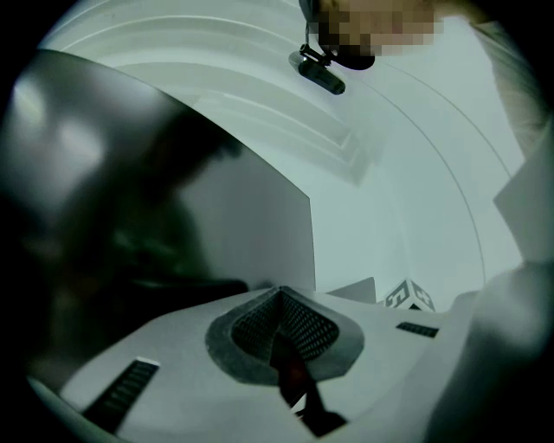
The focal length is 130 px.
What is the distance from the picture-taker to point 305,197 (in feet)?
0.78

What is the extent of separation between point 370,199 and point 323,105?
0.71 metres

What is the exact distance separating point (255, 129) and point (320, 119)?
52.3cm

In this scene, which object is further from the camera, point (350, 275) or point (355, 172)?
point (355, 172)

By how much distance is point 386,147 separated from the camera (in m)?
0.62

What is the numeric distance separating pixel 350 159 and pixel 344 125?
0.860 ft

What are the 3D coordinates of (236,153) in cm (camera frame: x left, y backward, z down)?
(4.1, -12.1, -7.0)

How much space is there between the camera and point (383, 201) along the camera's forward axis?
0.64 meters

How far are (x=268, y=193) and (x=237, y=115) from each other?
1.904 feet

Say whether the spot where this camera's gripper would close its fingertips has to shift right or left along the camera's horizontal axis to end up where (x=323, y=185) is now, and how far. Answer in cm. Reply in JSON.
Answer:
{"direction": "right", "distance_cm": 20.3}

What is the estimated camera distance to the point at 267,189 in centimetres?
15.3

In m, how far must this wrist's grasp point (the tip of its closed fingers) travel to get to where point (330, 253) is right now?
0.40

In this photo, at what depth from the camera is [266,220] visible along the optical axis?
0.14 metres

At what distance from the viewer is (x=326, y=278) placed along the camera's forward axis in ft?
1.35

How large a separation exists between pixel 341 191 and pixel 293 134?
39.5cm

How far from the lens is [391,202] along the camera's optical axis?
23.79 inches

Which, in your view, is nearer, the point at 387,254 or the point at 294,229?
the point at 294,229

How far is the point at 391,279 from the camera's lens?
1.794ft

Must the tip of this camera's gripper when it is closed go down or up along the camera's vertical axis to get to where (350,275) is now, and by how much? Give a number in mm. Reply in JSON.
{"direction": "down", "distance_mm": 161}

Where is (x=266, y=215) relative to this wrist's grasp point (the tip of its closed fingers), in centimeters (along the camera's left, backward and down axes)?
(2.0, -3.3, -6.2)

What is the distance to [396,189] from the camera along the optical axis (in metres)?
0.58

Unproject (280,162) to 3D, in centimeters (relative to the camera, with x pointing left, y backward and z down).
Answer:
(-1.1, -49.3, -24.1)

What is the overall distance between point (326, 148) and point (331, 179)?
270 mm

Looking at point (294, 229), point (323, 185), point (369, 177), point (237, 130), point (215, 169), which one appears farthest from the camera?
point (369, 177)

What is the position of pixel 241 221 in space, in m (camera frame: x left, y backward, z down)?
(0.032, -0.116, -0.001)

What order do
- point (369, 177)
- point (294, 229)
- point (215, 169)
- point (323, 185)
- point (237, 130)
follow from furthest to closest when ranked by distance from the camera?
point (369, 177) → point (323, 185) → point (237, 130) → point (294, 229) → point (215, 169)

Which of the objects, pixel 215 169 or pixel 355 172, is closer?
pixel 215 169
